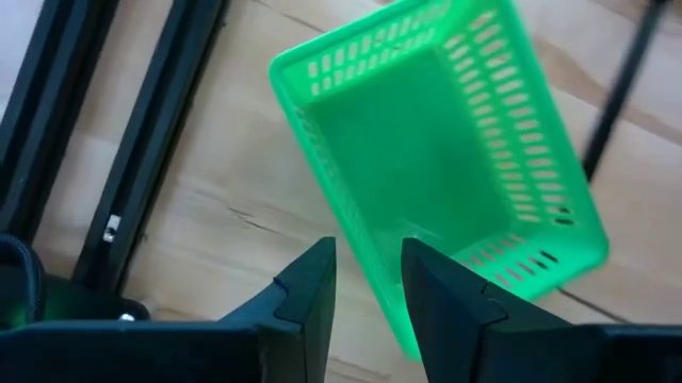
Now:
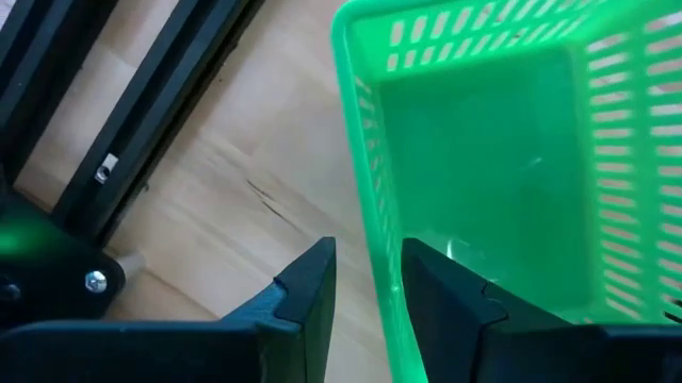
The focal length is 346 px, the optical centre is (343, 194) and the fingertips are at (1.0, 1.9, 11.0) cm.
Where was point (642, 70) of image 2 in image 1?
[478, 53]
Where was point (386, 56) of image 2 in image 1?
[309, 86]
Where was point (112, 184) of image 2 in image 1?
[120, 239]
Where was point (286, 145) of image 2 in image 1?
[251, 171]
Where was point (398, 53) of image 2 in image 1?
[317, 82]
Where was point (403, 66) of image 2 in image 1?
[323, 89]
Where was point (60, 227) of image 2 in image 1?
[82, 288]
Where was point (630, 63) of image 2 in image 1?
[470, 50]
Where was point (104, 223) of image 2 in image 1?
[119, 276]
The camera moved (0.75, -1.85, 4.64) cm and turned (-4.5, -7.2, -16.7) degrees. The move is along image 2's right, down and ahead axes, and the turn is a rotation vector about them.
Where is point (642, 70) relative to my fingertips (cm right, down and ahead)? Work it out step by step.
Match in image 1: (478, 53)
Lens distortion: small
Corrected for the turn = (478, 53) rotated by (4.5, 7.2, 16.7) degrees = (580, 66)
Shift in x = 580 - 642 = -62 px
Pixels from centre = 580 - 343 = 237 px
Depth = (focal length * move right - pixels from centre * move ahead) / shift = (346 * 0.75 - 237 * 4.64) / (-62) = (259.5 - 1099.68) / (-62) = -840.18 / (-62) = 13.6 cm
Right of the camera = (x - centre x) * depth / focal length = (642 - 343) * 13.6 / 346 = 11.8 cm
Down from the camera = (y - centre y) * depth / focal length = (70 - 194) * 13.6 / 346 = -4.9 cm
From the fingertips = (right, down, depth) - fingertips = (11.8, -4.9, 13.6) - (1.0, 1.9, 11.0) = (10.8, -6.8, 2.6) cm
Would the fingertips close on that exact spot? no
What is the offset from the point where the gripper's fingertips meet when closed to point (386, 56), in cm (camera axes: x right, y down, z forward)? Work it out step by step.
Match in image 1: (309, 86)
Lens distortion: small
Corrected for the turn = (309, 86) rotated by (4.5, 7.2, 16.7) degrees = (389, 56)
Shift in x = 389 - 386 = 3 px, too small to triangulate
Estimated depth ≈ 13.5 cm
Right of the camera = (x - centre x) * depth / focal length = (386 - 343) * 13.5 / 346 = 1.7 cm
Down from the camera = (y - centre y) * depth / focal length = (56 - 194) * 13.5 / 346 = -5.4 cm
From the fingertips = (right, down, depth) - fingertips = (1.7, -5.4, 13.5) - (1.0, 1.9, 11.0) = (0.7, -7.3, 2.5) cm
Would the fingertips close on that exact spot? no
